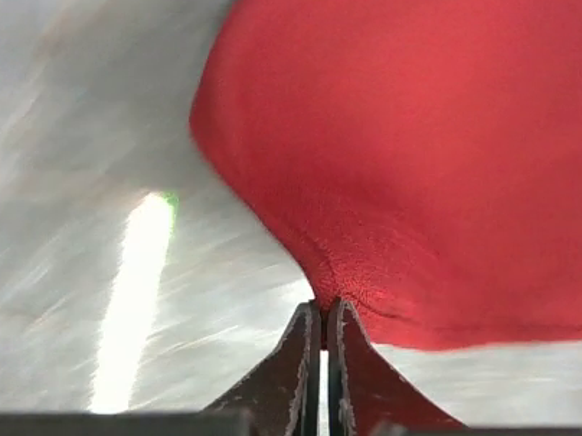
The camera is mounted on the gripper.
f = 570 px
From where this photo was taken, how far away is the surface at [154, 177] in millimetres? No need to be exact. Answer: 248
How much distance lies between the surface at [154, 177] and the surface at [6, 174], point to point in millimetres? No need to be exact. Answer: 56
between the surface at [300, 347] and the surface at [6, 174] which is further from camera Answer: surface at [6, 174]
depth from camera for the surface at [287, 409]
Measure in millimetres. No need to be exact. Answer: 82
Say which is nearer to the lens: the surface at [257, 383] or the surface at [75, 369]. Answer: surface at [257, 383]
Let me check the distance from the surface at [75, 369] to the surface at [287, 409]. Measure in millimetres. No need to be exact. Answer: 190
